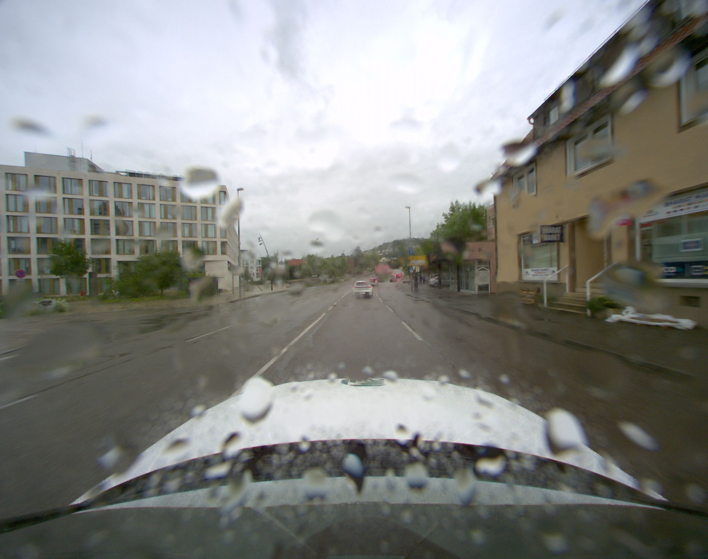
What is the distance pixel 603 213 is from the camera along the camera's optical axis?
8.98m

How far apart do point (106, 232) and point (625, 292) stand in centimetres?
6429

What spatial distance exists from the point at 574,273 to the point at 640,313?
9.71 ft

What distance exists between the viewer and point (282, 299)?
74.5ft

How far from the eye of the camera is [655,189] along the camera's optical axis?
7.29 metres

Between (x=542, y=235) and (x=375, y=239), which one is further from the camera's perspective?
(x=375, y=239)

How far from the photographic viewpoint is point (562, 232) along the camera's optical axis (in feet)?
34.3

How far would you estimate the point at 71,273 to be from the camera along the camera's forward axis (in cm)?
3777

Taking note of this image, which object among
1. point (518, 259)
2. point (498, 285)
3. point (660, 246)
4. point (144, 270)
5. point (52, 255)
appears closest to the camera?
point (660, 246)

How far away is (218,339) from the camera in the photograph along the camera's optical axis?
24.0ft

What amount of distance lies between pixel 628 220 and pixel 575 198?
100 inches

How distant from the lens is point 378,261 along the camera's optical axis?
32.4 meters

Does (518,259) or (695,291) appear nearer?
(695,291)

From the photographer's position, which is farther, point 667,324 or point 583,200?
point 583,200

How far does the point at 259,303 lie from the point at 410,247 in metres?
19.0

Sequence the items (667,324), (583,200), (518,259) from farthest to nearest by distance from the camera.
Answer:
(518,259) → (583,200) → (667,324)

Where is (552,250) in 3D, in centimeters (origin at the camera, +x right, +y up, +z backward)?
(878, 123, -1200)

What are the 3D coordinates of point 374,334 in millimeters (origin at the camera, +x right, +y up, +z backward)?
(412, -1534, -7246)

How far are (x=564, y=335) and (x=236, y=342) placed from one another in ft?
26.6

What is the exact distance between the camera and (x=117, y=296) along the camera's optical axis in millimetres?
33396

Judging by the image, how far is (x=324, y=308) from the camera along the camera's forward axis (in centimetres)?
1431

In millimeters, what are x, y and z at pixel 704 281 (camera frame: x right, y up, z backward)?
(8299, -76, -6359)

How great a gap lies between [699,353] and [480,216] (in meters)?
33.0
